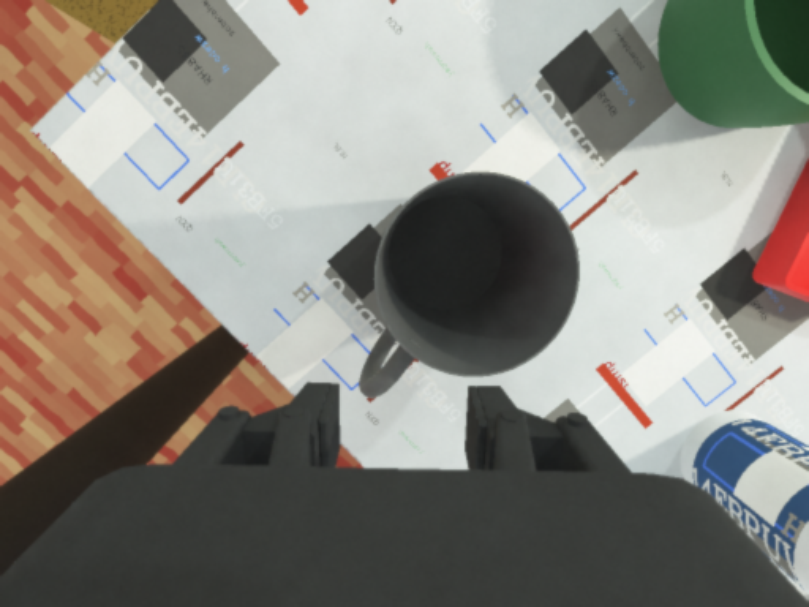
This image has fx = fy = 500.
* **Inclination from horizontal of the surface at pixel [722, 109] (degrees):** 85
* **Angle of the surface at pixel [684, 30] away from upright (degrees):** 4
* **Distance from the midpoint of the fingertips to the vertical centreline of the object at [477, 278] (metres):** 0.04
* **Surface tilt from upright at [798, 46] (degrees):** 90
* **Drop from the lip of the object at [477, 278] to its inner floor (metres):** 0.11
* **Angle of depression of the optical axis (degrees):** 79
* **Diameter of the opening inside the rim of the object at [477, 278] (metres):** 0.09
